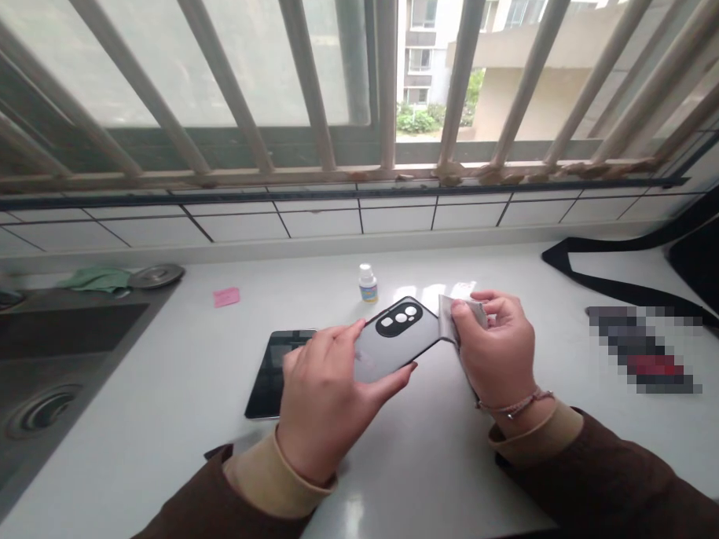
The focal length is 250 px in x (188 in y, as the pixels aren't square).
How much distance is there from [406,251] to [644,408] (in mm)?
473

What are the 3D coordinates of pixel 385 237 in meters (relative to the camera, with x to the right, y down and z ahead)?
(0.058, -0.090, 0.537)

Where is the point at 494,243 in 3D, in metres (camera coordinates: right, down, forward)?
(0.301, -0.078, 0.525)

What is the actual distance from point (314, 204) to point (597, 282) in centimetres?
56.9

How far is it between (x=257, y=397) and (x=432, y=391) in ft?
0.72

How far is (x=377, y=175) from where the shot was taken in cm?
43.4

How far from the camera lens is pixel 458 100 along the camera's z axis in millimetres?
345

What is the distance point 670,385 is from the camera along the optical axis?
0.943ft

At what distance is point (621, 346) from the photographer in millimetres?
338

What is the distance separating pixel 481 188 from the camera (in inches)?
17.57

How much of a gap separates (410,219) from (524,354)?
384 mm

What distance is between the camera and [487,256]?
0.53m

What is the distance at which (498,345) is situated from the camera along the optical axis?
0.23m

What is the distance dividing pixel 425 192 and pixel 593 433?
1.542 feet

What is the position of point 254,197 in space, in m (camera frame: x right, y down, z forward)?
(-0.176, -0.164, 0.466)

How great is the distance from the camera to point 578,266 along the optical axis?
1.430 feet

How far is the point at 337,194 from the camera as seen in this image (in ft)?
1.51

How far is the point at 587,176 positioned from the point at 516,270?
10.59 inches
